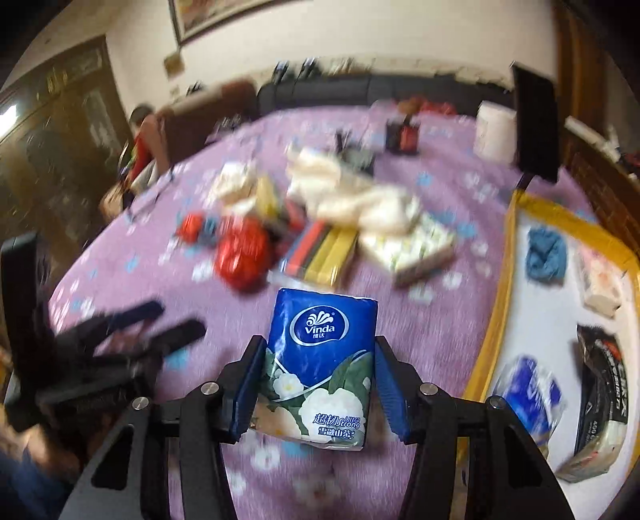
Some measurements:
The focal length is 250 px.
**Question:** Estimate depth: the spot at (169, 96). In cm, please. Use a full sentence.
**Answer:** The distance from the camera to the spot at (169, 96) comes out to 176.5 centimeters.

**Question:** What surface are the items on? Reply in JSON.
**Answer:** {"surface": "cloth-covered table"}

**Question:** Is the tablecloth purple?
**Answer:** Yes, the tablecloth is purple.

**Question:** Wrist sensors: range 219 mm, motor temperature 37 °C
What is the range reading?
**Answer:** 219 mm

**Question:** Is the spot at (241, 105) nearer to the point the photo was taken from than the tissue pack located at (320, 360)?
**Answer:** No

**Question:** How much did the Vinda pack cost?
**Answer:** Can't tell from the photo.

